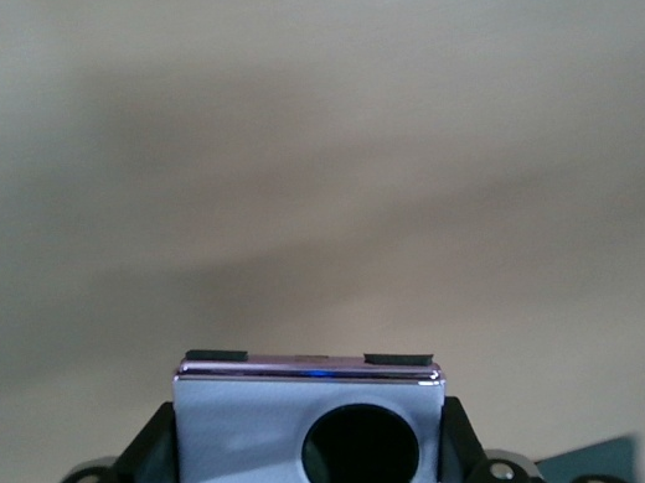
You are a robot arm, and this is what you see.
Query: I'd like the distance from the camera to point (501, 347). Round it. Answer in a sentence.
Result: Point (501, 347) lies at roughly 32 centimeters from the camera.
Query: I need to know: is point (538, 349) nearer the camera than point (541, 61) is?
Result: no
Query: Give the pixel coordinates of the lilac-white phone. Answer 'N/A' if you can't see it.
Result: (310, 437)
